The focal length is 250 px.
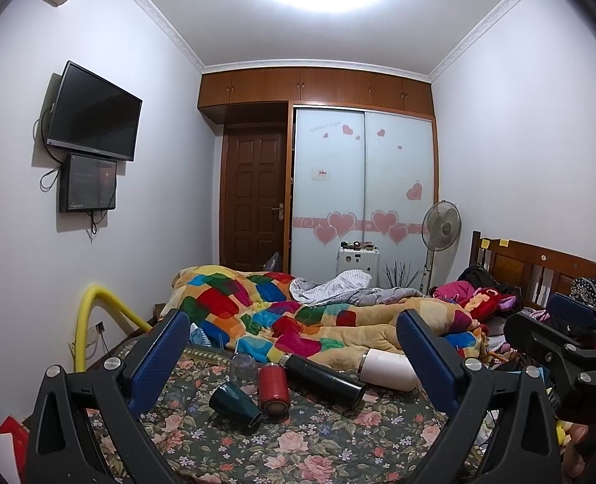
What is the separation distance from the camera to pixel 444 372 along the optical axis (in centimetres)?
6.7

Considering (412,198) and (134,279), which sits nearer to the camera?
(134,279)

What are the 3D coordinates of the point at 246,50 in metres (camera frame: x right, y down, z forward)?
(-0.510, -1.925, 1.904)

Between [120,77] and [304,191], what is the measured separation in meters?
1.922

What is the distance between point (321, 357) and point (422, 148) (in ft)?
7.824

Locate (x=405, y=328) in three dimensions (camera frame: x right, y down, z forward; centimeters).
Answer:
(4.9, 3.9, 10.0)

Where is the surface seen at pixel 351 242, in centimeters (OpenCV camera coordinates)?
(53.0, 0.8, 242.5)

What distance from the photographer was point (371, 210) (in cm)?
237.4

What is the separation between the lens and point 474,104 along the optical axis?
1.399 meters

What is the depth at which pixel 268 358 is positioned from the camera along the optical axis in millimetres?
756

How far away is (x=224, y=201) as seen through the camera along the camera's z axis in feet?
10.060

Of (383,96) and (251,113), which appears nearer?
(383,96)

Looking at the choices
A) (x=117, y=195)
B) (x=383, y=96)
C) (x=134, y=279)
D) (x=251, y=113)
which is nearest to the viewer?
(x=117, y=195)

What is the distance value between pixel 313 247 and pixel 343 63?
2.007 m

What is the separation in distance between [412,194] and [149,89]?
8.494 feet

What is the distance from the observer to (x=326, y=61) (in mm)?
2105

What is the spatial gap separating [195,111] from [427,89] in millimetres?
2606

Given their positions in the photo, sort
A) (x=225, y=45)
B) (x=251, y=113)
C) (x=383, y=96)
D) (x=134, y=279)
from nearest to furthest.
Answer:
(x=134, y=279) → (x=225, y=45) → (x=383, y=96) → (x=251, y=113)

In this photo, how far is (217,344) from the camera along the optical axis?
2.511 ft

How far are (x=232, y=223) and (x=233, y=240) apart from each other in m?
0.230

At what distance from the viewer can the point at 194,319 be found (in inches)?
34.25

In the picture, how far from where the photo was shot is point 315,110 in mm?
2280
